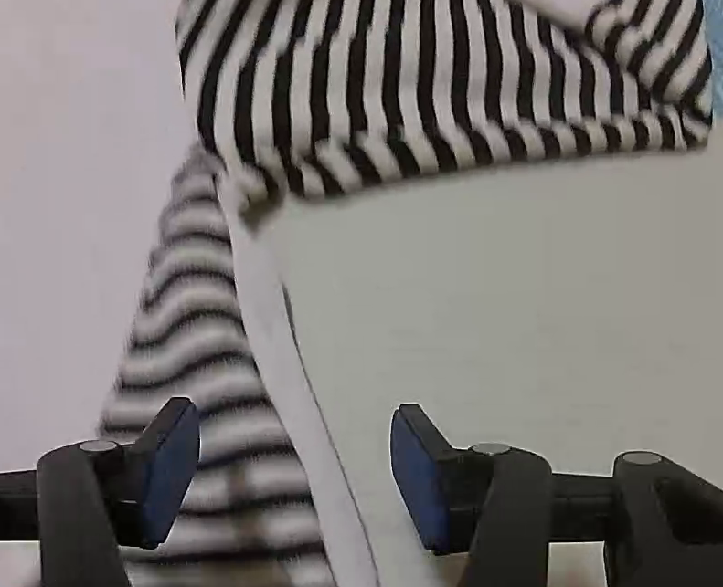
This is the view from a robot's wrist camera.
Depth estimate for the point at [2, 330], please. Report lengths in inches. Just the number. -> 8.9
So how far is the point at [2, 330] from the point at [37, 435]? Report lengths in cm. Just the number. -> 4.5
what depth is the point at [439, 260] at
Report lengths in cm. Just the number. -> 25.6
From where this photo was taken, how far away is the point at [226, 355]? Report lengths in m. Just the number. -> 0.216
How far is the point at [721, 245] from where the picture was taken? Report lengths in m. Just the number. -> 0.267
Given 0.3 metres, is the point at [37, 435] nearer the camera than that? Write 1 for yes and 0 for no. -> 1
